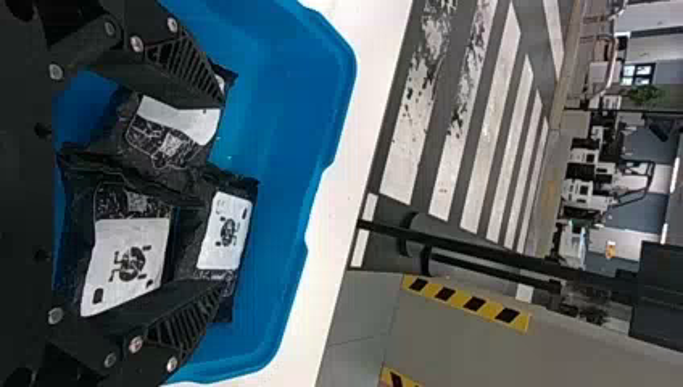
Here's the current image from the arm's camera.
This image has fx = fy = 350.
> What's the depth to the spot at <558, 70>? Round it.
5.9 metres.
> So how far away from us is the spot at <442, 300> in this picture? Round it.
2.2 metres.
> How far does the camera sit from the spot at <427, 181>? Round it.
2.5 metres.
> what is distance of the spot at <500, 220> to the camera
Round it.
4.3 metres.
> distance from the spot at <524, 357> to the spot at <442, 300>? Round it.
0.5 metres.
> i need the depth for the spot at <524, 357>
Round it.
1.9 metres.
